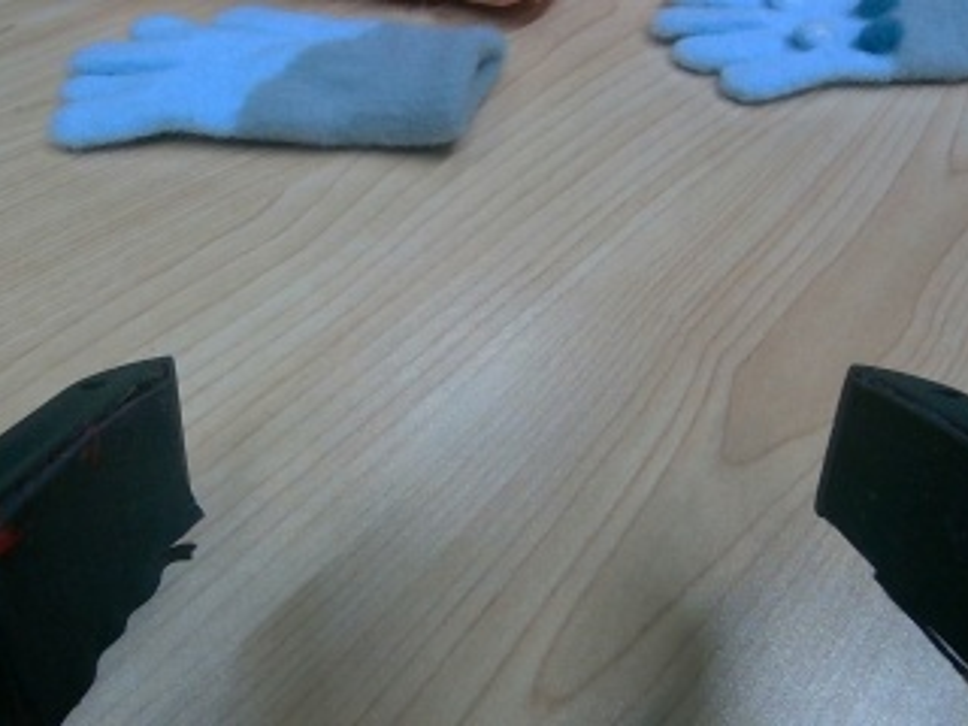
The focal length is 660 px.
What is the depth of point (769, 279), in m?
0.16
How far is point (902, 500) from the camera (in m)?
0.08
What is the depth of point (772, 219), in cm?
17.3
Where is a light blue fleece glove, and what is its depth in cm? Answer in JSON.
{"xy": [270, 74], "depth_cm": 19.7}
